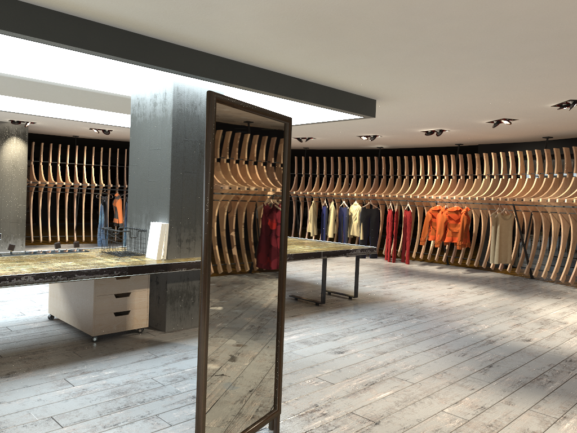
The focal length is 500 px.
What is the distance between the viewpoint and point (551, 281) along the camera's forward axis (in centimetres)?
956

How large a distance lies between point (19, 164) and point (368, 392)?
32.4 ft

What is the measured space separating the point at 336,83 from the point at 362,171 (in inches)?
282

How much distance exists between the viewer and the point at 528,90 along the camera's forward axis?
5885 mm

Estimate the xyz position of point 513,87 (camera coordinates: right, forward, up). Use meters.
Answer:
(2.58, 5.74, 1.39)

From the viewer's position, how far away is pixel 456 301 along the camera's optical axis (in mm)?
7225

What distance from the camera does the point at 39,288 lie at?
702 cm

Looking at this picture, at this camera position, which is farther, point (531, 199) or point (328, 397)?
point (531, 199)

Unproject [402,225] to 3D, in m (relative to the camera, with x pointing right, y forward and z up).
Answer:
(4.31, 18.96, -0.66)

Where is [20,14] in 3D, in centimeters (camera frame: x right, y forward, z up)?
(-196, 365, 141)

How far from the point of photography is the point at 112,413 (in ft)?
10.4

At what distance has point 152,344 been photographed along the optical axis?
4.66 meters

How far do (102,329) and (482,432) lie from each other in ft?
11.0

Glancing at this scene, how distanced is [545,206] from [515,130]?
57.7 inches

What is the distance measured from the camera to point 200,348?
2315 millimetres

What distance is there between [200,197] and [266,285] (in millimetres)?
2661

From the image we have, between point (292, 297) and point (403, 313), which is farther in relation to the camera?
point (292, 297)

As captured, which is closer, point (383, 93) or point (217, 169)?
point (217, 169)

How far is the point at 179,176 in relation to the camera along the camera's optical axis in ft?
16.7

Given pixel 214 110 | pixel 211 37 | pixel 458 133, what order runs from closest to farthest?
pixel 214 110 → pixel 211 37 → pixel 458 133

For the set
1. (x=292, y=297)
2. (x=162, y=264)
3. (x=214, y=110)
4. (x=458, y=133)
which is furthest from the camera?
(x=458, y=133)

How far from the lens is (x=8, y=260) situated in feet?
15.0

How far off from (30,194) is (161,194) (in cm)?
874
